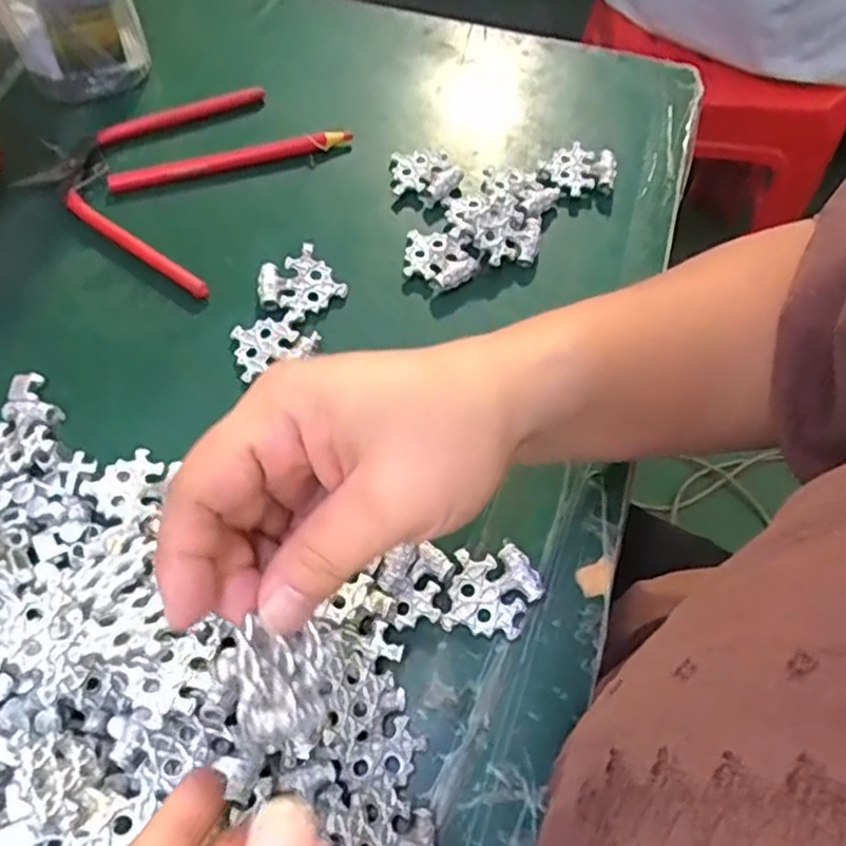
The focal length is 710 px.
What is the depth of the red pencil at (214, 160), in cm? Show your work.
Edges: (106, 185), (352, 137)
True span across the line of sight ≈ 14.6 cm
Apparent span = √((352 - 106)² + (185 - 137)²) = 251 px
Depth = focal length × true span / apparent span = 710 × 14.6 / 251 = 41.3 cm
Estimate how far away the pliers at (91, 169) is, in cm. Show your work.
Edges: (12, 183), (205, 299)
True span across the line of sight ≈ 12.9 cm
Apparent span = √((205 - 12)² + (299 - 183)²) = 225 px
Depth = focal length × true span / apparent span = 710 × 12.9 / 225 = 40.7 cm
